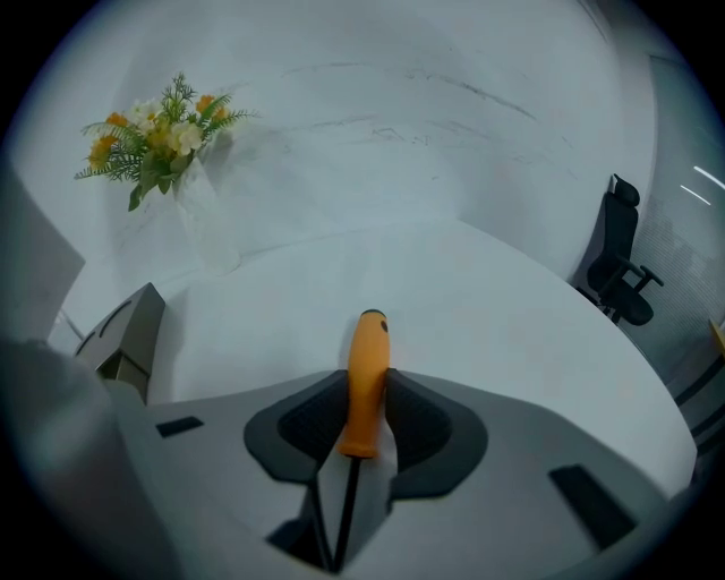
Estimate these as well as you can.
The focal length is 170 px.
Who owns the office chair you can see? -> I can't tell who owns the chair from this picture.
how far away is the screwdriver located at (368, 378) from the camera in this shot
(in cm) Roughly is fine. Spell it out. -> ten centimetres
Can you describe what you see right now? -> My black gripper fingers are around the orange handle of a tool above a white table, with a vase of flowers and a grey box-like object to the left and a black office chair off to the right.
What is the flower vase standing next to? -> The vase is standing next to the white marbled wall.
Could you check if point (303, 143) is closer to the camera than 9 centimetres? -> no
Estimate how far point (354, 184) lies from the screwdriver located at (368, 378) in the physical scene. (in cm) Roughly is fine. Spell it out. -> thirty-one centimetres
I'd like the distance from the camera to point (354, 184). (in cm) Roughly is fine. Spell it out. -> twenty-eight centimetres
